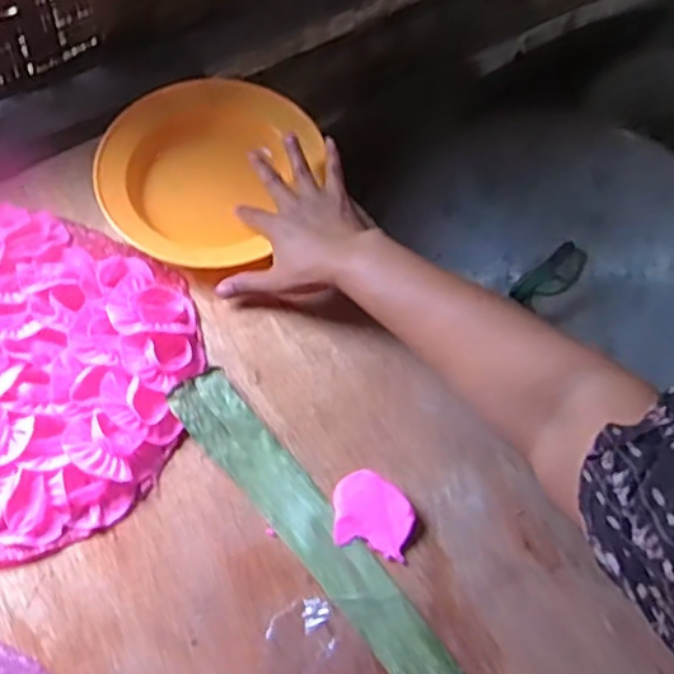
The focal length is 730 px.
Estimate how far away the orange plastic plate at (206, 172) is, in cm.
70.2
